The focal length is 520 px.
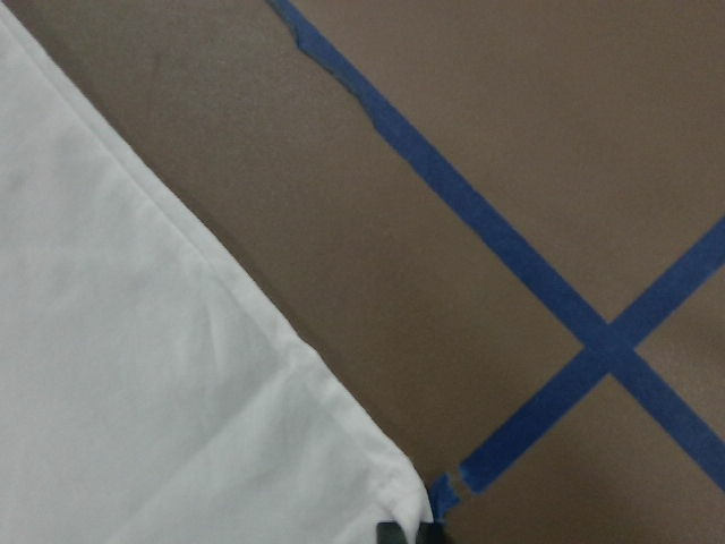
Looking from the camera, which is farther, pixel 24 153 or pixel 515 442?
pixel 24 153

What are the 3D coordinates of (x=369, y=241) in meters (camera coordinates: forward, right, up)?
(0.168, 0.002, 0.009)

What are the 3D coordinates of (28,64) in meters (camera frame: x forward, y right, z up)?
(0.185, -0.119, 0.073)

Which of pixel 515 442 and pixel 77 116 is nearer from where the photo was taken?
pixel 515 442

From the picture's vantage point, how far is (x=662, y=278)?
159 mm

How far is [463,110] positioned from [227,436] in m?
0.128

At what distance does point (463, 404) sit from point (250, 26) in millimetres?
147

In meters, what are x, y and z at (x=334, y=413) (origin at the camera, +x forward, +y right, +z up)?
(0.158, -0.009, -0.043)

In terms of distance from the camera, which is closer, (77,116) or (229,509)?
(229,509)

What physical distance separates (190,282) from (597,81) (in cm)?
14.7

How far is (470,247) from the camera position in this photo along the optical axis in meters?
0.165

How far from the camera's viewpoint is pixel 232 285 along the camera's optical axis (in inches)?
6.53

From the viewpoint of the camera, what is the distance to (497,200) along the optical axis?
0.167 metres

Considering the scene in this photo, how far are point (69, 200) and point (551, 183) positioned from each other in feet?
0.522

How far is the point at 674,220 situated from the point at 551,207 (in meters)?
0.037

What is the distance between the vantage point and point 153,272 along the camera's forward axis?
0.170 metres

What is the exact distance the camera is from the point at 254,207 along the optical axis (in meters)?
0.174

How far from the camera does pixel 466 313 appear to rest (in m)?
0.162

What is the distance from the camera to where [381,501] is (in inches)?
6.01

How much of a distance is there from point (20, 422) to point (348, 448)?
0.345 feet

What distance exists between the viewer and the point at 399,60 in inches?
6.99
